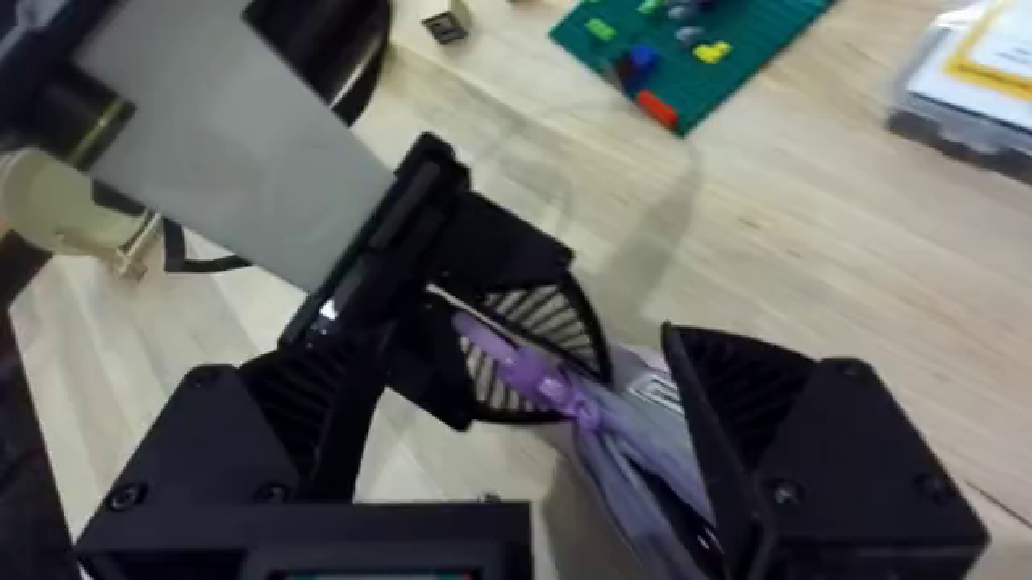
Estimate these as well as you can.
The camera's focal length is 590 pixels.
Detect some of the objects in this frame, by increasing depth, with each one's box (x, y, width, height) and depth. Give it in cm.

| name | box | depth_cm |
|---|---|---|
| clear plastic box | [888, 0, 144, 184] | 27.7 |
| yellow lego brick | [693, 40, 39, 24] | 39.2 |
| green lego baseplate | [550, 0, 284, 135] | 42.1 |
| beige cup | [0, 148, 147, 107] | 55.4 |

